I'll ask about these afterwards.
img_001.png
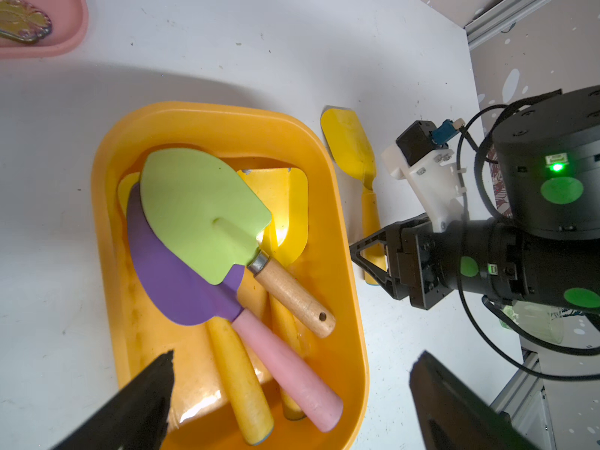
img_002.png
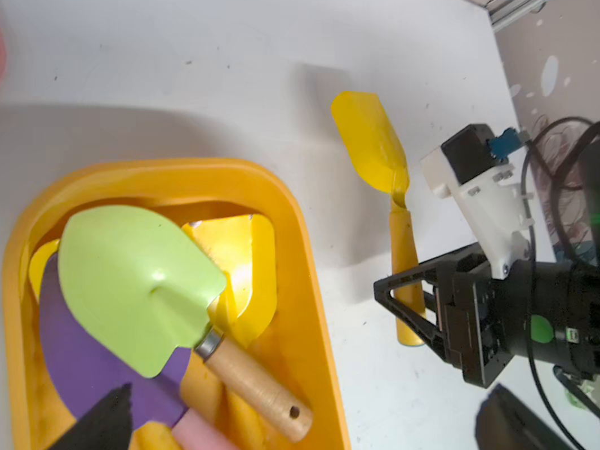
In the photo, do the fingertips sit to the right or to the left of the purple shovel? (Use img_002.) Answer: right
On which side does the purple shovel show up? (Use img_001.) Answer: left
